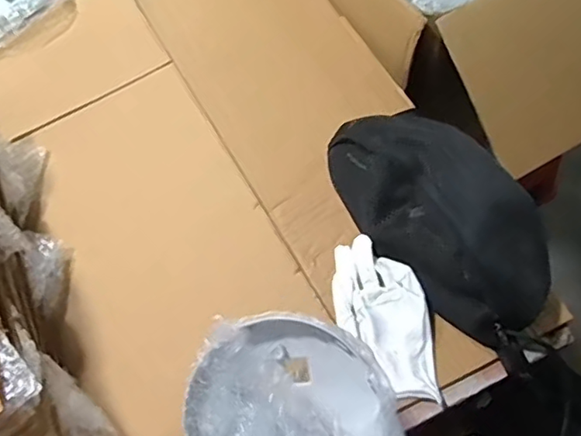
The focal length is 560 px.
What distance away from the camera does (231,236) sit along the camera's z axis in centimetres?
59.0

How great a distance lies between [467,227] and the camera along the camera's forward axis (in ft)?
1.62

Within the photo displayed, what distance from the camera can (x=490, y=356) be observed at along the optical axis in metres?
0.50

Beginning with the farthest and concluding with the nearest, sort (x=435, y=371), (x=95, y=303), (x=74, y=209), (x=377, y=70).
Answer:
(x=377, y=70)
(x=74, y=209)
(x=95, y=303)
(x=435, y=371)

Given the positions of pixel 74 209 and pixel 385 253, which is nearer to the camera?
pixel 385 253

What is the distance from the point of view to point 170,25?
31.66 inches

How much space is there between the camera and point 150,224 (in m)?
0.62

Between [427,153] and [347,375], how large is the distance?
24.9cm

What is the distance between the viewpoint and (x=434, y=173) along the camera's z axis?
53.6cm

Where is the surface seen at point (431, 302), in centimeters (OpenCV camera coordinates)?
(13.3, 7.9, 52.4)

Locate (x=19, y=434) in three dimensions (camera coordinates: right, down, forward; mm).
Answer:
(-179, 143, 380)

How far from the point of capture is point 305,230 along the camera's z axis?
1.969ft

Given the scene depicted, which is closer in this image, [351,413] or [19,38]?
[351,413]

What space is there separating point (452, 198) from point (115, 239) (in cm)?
35.5

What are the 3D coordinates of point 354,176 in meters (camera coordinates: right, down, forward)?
(0.068, -0.044, 0.595)

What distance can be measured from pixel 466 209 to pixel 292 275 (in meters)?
0.18

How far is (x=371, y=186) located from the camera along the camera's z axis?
0.58 meters

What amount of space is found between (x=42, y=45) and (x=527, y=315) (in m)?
0.68

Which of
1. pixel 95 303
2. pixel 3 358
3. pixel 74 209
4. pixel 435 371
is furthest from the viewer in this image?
pixel 74 209

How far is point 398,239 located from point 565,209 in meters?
0.90

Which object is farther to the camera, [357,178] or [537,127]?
[537,127]

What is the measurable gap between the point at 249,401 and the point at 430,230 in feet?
0.76

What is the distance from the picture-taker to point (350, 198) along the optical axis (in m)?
0.59
